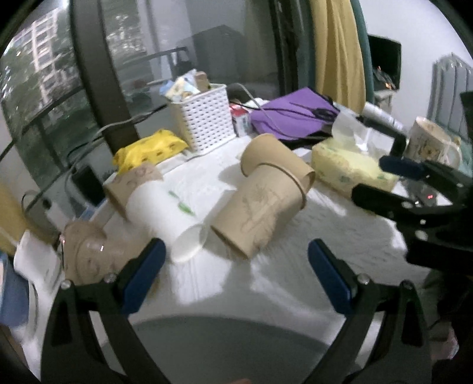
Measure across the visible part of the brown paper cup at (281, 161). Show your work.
True size ≈ 8.8 cm
Endpoints: (244, 151), (314, 170)
Apparent size = √((314 − 244)² + (170 − 151)²) = 73 px
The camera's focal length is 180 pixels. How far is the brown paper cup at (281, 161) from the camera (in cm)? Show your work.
Distance = focal length × true size ÷ apparent size = 180 × 8.8 ÷ 73 = 21.7 cm
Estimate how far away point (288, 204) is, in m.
0.166
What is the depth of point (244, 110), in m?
0.348
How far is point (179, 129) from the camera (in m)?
0.334
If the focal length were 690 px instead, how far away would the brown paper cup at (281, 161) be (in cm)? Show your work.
Distance = focal length × true size ÷ apparent size = 690 × 8.8 ÷ 73 = 83.2 cm
